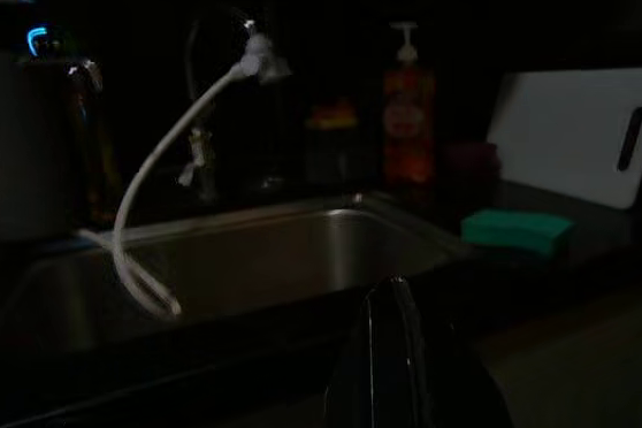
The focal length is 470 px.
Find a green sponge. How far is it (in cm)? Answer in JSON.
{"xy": [537, 232], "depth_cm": 50.6}
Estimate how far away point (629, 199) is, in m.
0.63
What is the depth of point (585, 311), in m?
0.53
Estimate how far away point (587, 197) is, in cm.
69.2
